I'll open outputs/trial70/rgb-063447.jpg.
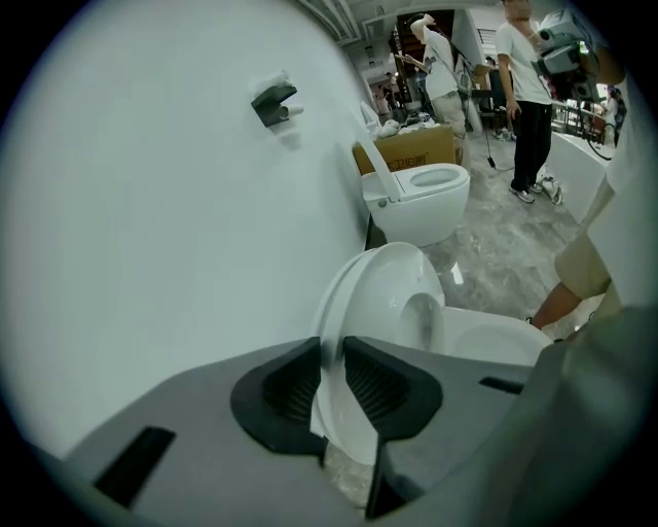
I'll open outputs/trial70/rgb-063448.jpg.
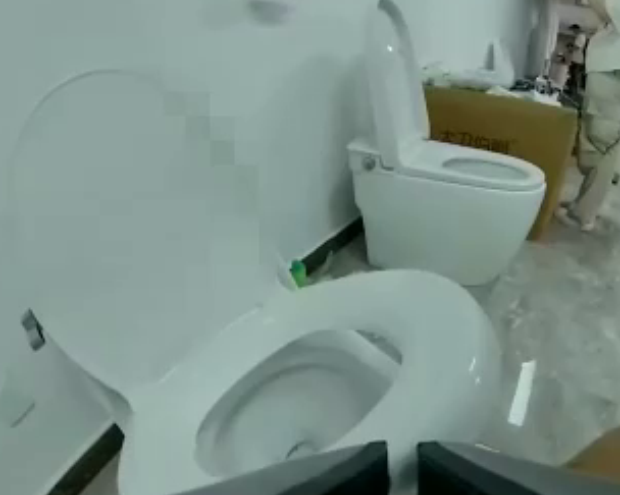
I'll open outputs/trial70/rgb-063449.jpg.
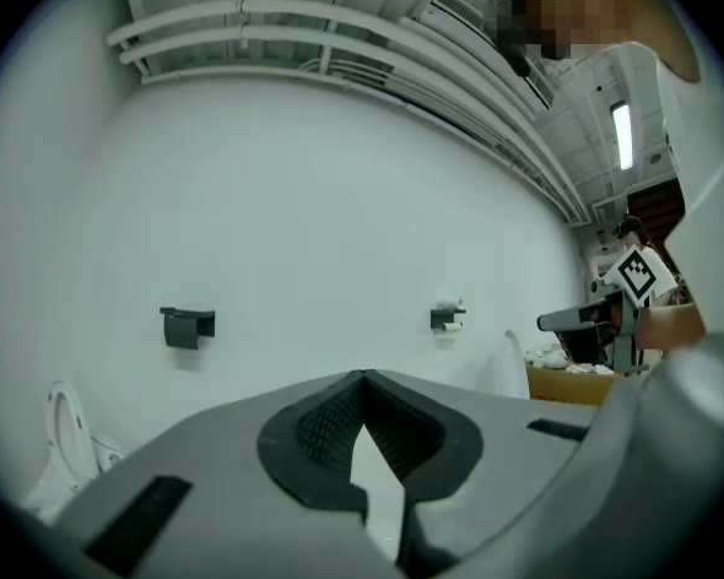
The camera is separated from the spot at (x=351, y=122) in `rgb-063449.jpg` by 886 millimeters.
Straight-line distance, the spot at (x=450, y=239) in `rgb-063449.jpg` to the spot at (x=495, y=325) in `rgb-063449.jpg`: 682 millimeters.
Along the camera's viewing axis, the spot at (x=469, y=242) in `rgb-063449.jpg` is 1105 millimeters out.
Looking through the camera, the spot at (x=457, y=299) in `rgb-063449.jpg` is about 873 millimeters away.
